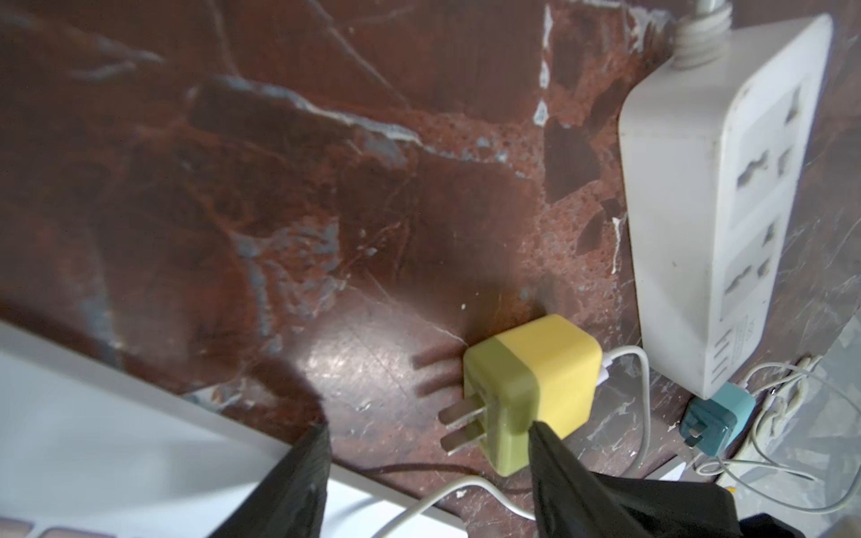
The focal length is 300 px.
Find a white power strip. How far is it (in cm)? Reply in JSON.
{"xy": [715, 122], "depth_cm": 8.3}
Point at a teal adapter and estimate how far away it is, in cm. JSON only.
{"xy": [715, 419], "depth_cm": 23.2}
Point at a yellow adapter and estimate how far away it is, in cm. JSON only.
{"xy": [530, 372], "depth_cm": 9.8}
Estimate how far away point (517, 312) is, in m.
0.119
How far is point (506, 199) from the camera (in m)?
0.097
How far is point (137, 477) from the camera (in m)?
0.075
